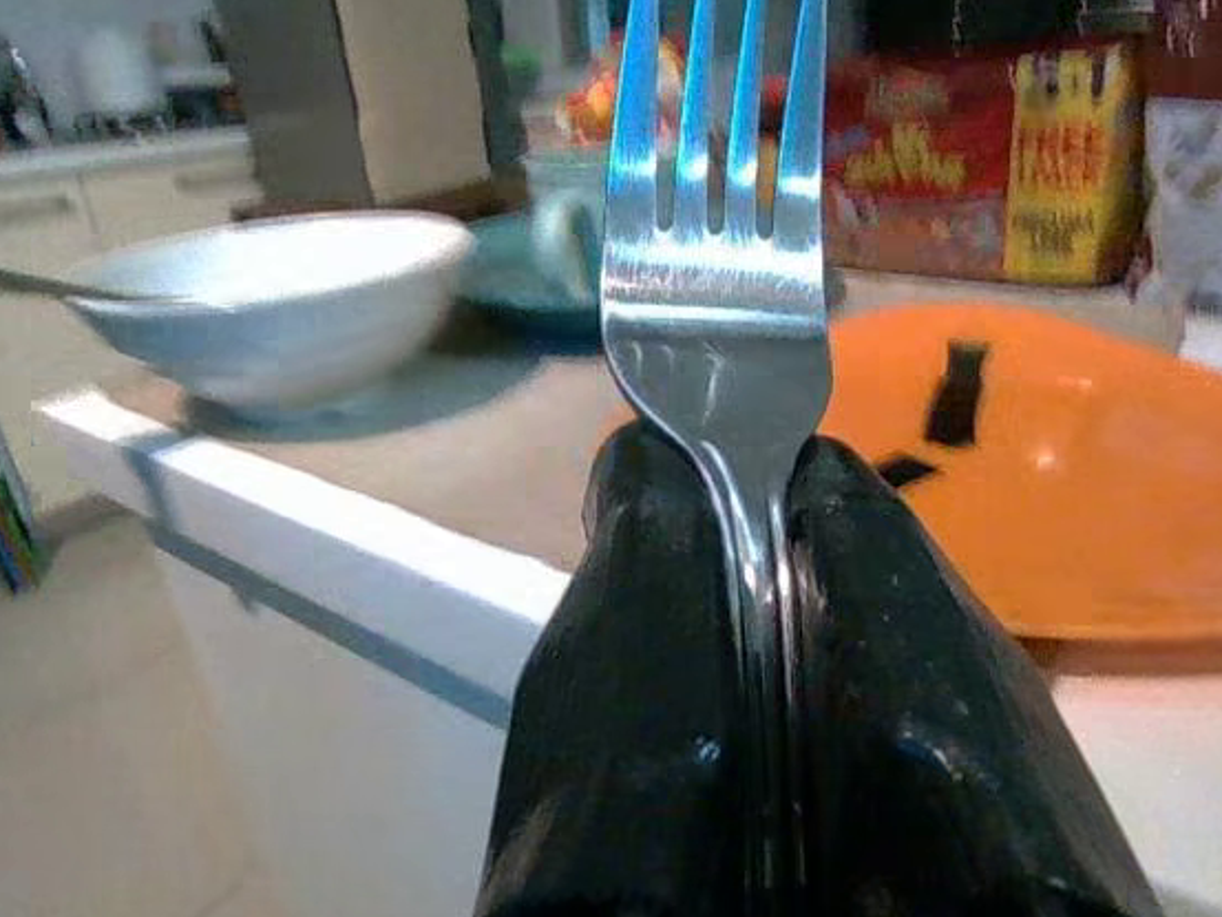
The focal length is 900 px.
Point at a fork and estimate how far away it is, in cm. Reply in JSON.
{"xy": [714, 312], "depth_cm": 10.9}
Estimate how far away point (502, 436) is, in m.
0.336
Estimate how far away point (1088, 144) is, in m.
0.435
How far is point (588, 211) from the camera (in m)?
0.405
